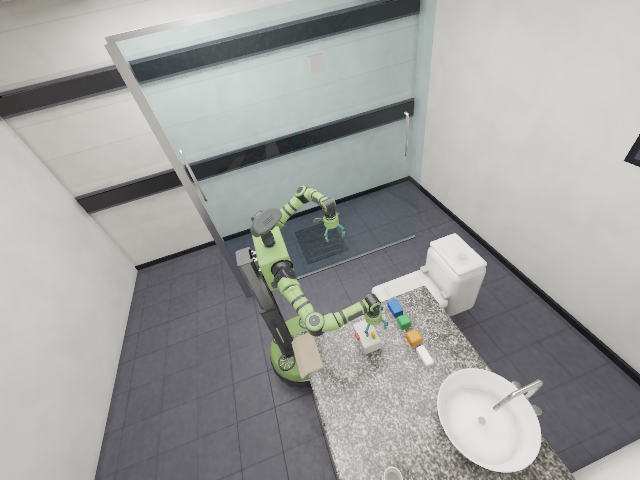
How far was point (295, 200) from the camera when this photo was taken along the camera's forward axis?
5.756ft

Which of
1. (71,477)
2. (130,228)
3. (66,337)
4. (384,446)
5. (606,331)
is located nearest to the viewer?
(384,446)

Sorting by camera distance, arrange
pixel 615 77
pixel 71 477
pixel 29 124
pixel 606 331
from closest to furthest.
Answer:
1. pixel 615 77
2. pixel 71 477
3. pixel 606 331
4. pixel 29 124

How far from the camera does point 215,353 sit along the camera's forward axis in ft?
8.711

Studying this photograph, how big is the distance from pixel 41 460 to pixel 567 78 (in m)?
4.000

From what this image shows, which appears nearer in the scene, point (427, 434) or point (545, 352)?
point (427, 434)

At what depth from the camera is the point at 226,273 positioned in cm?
336.7

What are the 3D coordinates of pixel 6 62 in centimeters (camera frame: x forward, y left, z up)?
(218.8, 235.5, 133.3)

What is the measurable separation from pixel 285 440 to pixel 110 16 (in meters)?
3.401

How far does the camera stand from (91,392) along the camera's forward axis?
7.623ft

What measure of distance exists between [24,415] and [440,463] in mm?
2370

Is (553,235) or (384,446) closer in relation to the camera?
(384,446)

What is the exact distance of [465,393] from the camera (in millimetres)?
1319

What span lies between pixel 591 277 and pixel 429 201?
188.6 centimetres

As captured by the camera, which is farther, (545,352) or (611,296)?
(545,352)

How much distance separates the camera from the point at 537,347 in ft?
7.398

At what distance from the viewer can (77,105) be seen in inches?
97.47

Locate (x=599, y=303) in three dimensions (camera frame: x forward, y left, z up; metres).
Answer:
(2.082, -1.997, -0.454)

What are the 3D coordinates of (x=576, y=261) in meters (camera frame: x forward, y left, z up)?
(2.143, -1.887, -0.158)

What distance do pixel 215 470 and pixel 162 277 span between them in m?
2.200

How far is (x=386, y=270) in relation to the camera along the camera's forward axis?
119.23 inches

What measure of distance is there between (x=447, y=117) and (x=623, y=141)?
5.072 feet

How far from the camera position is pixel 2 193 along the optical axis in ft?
7.037
